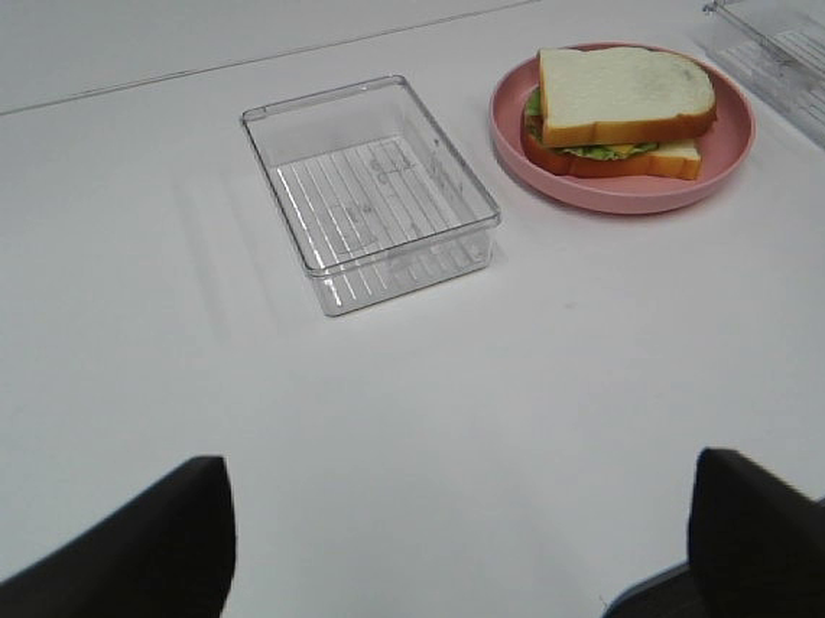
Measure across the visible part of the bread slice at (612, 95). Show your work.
Actual span ≈ 13.0 cm
Endpoints: (542, 98), (712, 92)
Span in pixels = √((712 − 542)² + (98 − 92)²) = 170 px
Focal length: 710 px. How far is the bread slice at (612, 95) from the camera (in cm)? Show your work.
Distance = focal length × actual span ÷ span in pixels = 710 × 13.0 ÷ 170 = 54.3 cm
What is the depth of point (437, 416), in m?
0.421
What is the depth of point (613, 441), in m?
0.410
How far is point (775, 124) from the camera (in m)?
0.614
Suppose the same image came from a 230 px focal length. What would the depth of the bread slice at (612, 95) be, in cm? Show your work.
Distance = focal length × actual span ÷ span in pixels = 230 × 13.0 ÷ 170 = 17.6 cm
